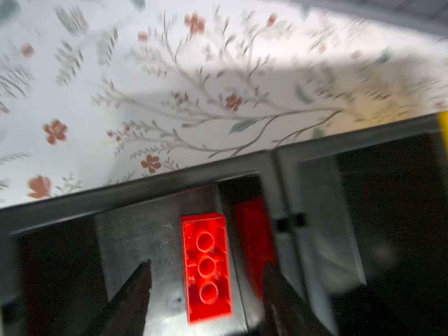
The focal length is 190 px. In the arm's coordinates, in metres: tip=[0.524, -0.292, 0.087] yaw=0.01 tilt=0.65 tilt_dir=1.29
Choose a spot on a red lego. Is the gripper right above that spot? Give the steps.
Red lego: at (207, 268)
Going straight down, the gripper lands at: (192, 248)
Error right in the picture ≈ 0.011 m
Error up in the picture ≈ -0.013 m
Picture right, in the arm's axes = (cos(yaw), sin(yaw)) = (cos(0.01), sin(0.01)) = (1.000, 0.010)
Picture up, in the arm's axes = (-sin(yaw), cos(yaw)) = (-0.010, 1.000)
Move = error right * picture right + error up * picture up = 0.011 * (1.000, 0.010) + (-0.013) * (-0.010, 1.000) = (0.011, -0.013) m
New position = tip + move = (0.524, -0.292) + (0.011, -0.013) = (0.535, -0.305) m
Length of the move = sqrt(0.011^2 + (-0.013)^2) = 0.017 m
Lined up (within 0.02 m)? 0.017 < 0.02, so yes
